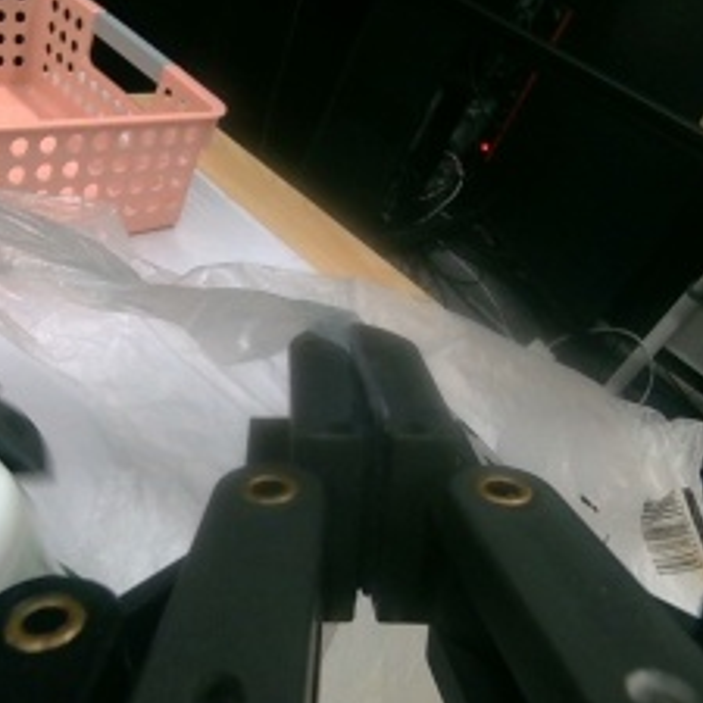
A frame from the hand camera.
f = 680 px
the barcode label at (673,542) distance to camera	30cm.
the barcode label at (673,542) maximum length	3cm.
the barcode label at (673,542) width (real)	2cm.
